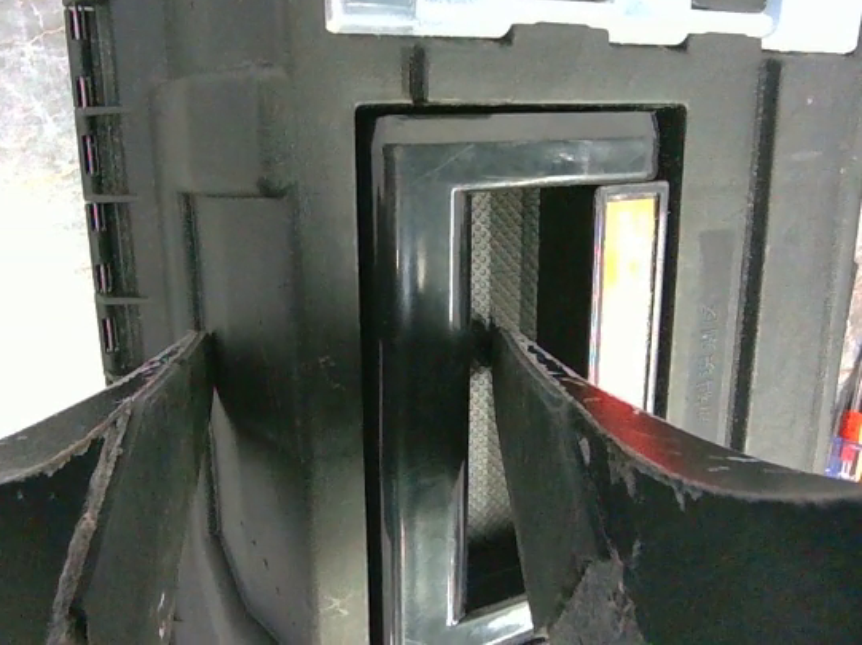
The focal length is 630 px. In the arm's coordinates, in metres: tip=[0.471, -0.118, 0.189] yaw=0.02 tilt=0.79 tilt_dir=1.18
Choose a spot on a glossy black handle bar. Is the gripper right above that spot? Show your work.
Glossy black handle bar: at (424, 359)
Where the gripper would land: (353, 346)
Gap right in the image ~ 0.004 m
Gap up in the image ~ 0.005 m (measured in the arm's xy plane; from this camera angle, the point appears below the landing spot)
Image right, in the arm's axes = (cos(yaw), sin(yaw)) = (cos(0.02), sin(0.02)) = (1.000, 0.020)
Image up, in the arm's axes = (-sin(yaw), cos(yaw)) = (-0.020, 1.000)
Move = gap right * image right + gap up * image up = 0.004 * (1.000, 0.020) + 0.005 * (-0.020, 1.000) = (0.004, 0.005) m
Goal = tip + move = (0.471, -0.118) + (0.004, 0.005) = (0.475, -0.113) m
Distance to move = sqrt(0.004**2 + 0.005**2) = 0.006 m
Lined up (within 0.02 m)? 0.006 < 0.02, so yes
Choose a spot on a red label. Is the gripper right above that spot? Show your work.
Red label: at (626, 295)
Where the gripper would land: (353, 346)
Gap right in the image ~ 0.055 m
Gap up in the image ~ 0.014 m
Image right, in the arm's axes = (cos(yaw), sin(yaw)) = (cos(0.02), sin(0.02)) = (1.000, 0.020)
Image up, in the arm's axes = (-sin(yaw), cos(yaw)) = (-0.020, 1.000)
Move = gap right * image right + gap up * image up = 0.055 * (1.000, 0.020) + 0.014 * (-0.020, 1.000) = (0.055, 0.015) m
Goal = tip + move = (0.471, -0.118) + (0.055, 0.015) = (0.526, -0.103) m
Distance to move = sqrt(0.055**2 + 0.015**2) = 0.057 m
Lined up (within 0.02 m)? 0.057 >= 0.02, so no
